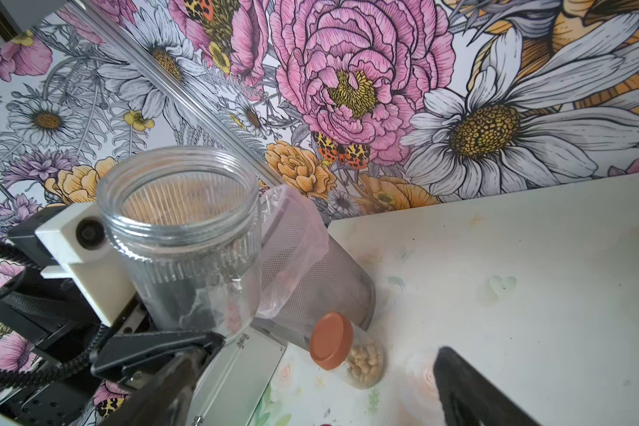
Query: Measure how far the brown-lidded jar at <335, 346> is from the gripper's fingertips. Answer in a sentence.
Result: The straight-line distance between the gripper tips and the brown-lidded jar at <335, 346> is 12.0 inches.
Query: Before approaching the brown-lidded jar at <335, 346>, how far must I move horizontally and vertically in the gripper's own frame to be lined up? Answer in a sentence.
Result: To center the brown-lidded jar at <335, 346> on the tool axis, the gripper moves 1.1 inches to the right and 9.3 inches down.
